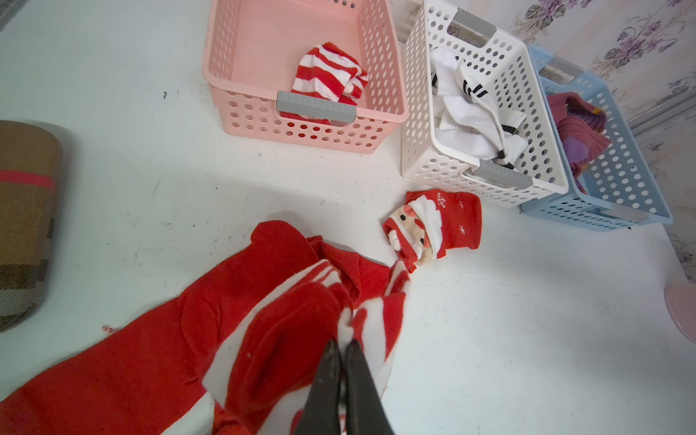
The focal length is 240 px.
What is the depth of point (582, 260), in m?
0.404
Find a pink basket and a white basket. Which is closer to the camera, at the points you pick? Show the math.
Pink basket: pixel (262, 33), depth ≈ 36.0 cm
White basket: pixel (501, 67), depth ≈ 46.6 cm
Comparison: 36.0 < 46.6
Closer to the camera: pink basket
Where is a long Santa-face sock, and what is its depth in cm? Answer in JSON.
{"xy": [172, 354], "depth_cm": 20.1}
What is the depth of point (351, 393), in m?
0.069
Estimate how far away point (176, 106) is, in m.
0.284
